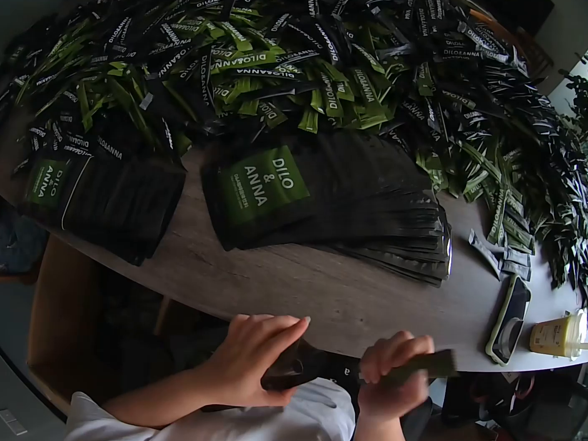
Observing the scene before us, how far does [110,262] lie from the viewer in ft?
0.877

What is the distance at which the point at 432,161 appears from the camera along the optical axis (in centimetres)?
33.5

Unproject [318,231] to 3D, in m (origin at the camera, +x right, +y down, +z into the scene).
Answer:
(0.028, 0.012, 0.290)

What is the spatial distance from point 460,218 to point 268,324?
0.334 metres

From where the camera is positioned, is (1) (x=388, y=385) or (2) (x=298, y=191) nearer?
(1) (x=388, y=385)

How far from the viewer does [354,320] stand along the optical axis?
0.287m

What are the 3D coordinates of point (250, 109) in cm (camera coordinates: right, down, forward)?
(-5.7, -15.1, 32.0)

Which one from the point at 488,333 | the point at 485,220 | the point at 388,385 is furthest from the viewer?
the point at 485,220

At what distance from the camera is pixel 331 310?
0.288 meters

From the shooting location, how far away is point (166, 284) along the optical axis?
275mm

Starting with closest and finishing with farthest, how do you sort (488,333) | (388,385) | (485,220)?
(388,385) → (488,333) → (485,220)

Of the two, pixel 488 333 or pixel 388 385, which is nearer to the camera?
pixel 388 385

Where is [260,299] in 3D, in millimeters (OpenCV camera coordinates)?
(-37, 91, 283)

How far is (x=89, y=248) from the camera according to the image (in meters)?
0.262

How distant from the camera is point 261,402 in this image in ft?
0.693

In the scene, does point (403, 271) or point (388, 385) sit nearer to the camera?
point (388, 385)

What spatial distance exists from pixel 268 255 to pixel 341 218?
3.77 inches

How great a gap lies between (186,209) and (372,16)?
475mm

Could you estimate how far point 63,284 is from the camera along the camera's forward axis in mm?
707

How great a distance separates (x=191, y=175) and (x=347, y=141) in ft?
0.690

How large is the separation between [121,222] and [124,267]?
0.194 feet

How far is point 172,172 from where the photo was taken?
30.4 cm

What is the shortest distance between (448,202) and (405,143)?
11.7 cm
